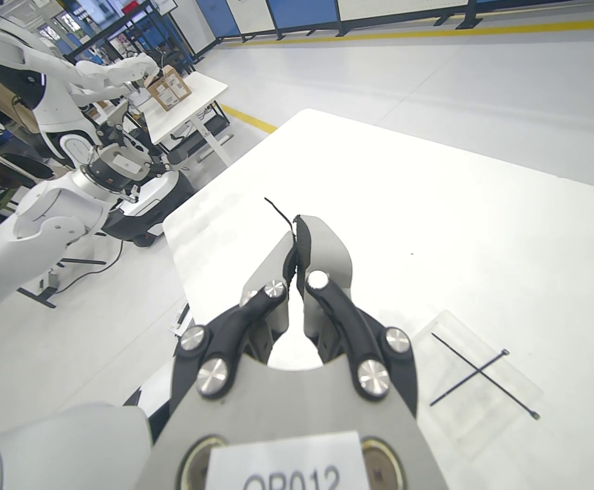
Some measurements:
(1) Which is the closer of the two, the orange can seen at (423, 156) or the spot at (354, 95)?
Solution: I don't see the orange can anywhere in the frame.
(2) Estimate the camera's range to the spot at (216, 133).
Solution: 2.37 meters
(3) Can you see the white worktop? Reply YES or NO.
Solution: YES
